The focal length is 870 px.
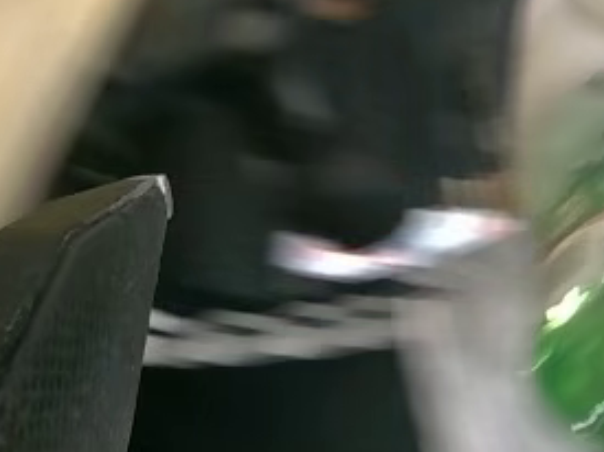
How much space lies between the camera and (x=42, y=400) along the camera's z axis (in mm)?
73

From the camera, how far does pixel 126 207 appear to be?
9.1cm

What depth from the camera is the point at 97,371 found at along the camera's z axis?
0.083 meters

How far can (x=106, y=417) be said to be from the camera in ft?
0.280
